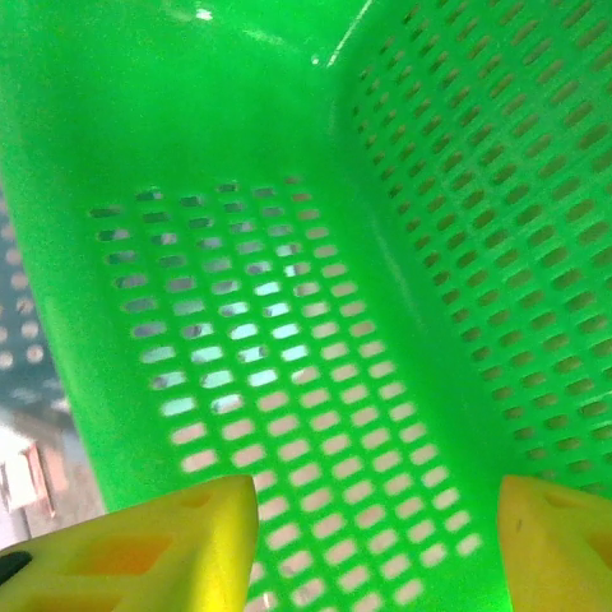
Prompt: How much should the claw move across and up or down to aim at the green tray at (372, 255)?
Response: 0.1 cm to the left, 1.2 cm up.

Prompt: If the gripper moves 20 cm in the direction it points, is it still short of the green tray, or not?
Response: No.

